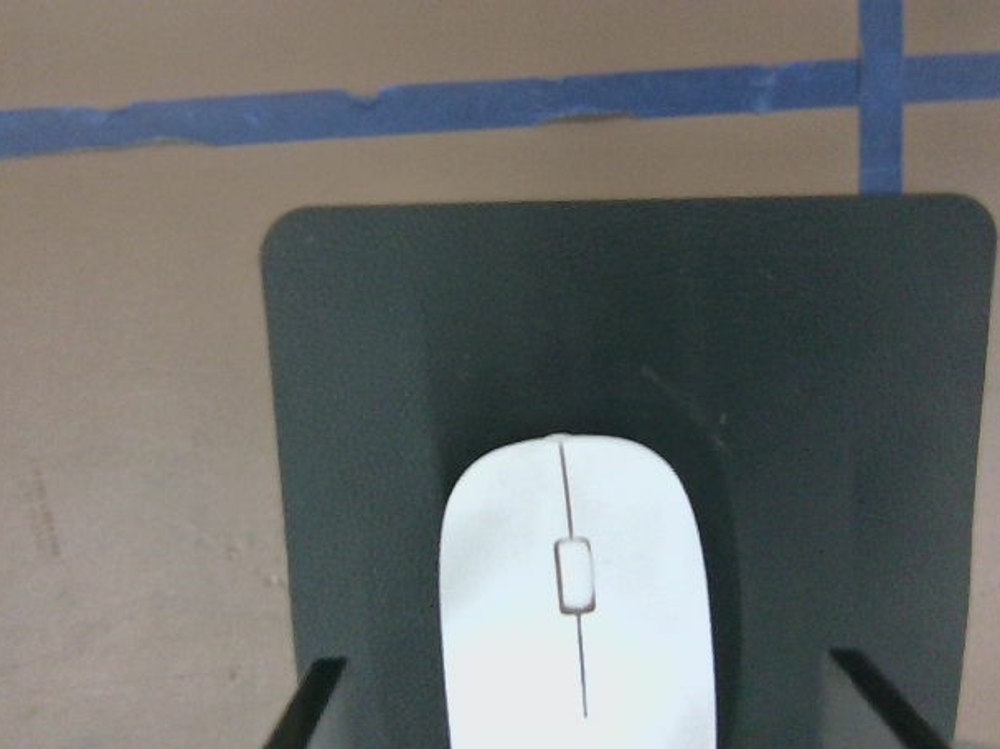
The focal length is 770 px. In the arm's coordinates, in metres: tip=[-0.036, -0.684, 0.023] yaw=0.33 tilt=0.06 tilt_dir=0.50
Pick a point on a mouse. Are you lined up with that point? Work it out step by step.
Mouse: at (578, 622)
Going straight down, the gripper lands at: (579, 666)
Gap right in the image ≈ 0.000 m
Gap up in the image ≈ 0.009 m
Image right, in the arm's axes = (cos(yaw), sin(yaw)) = (cos(0.33), sin(0.33)) = (0.946, 0.324)
Image up, in the arm's axes = (-sin(yaw), cos(yaw)) = (-0.324, 0.946)
Move = gap right × image right + gap up × image up = 0.000 × (0.946, 0.324) + 0.009 × (-0.324, 0.946) = (-0.003, 0.009) m
Goal = tip + move = (-0.036, -0.684) + (-0.003, 0.009) = (-0.039, -0.675) m
Length of the move = √((-0.003)² + 0.009²) = 0.009 m
Lined up (within 0.02 m)? 0.009 < 0.02, so yes
